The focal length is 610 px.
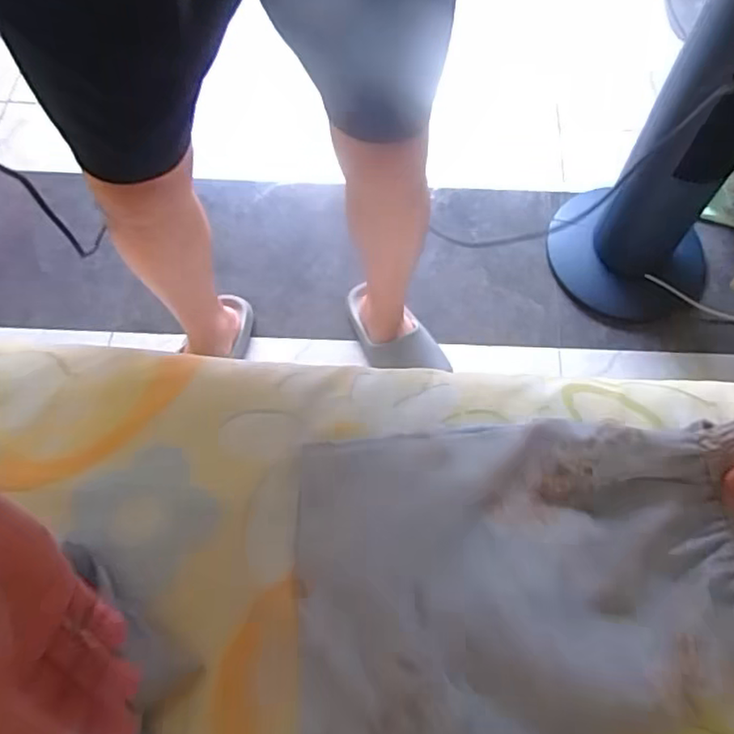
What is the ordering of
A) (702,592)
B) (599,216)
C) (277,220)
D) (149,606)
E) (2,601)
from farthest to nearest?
(277,220) > (599,216) > (149,606) > (702,592) > (2,601)

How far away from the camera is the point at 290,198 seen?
3.841ft

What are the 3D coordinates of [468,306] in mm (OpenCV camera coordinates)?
(191, -112, 1093)

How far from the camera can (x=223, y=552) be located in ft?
1.646

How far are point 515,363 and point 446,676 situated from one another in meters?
0.689

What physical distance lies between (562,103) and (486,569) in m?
1.770

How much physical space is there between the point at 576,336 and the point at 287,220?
1.909 feet

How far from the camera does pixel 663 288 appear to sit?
40.99 inches

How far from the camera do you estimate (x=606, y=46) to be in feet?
5.681

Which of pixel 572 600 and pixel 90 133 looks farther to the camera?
pixel 90 133

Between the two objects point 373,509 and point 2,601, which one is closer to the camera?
point 2,601

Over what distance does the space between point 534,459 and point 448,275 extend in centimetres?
66.7

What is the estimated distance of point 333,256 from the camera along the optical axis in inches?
44.62

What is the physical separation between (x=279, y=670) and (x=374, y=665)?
7.3cm

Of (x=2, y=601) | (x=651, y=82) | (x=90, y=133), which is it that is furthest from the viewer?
(x=651, y=82)

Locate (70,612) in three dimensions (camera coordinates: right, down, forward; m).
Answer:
(-0.169, 0.141, 0.375)

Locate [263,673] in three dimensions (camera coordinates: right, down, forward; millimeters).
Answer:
(-72, 219, 454)

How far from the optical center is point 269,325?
1.102 metres

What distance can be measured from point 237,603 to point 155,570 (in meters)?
0.069

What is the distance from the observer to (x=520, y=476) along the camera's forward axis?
496 mm

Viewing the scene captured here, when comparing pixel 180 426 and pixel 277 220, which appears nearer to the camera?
pixel 180 426

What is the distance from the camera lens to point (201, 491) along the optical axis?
52.8 cm

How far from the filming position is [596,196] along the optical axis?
1.097 meters
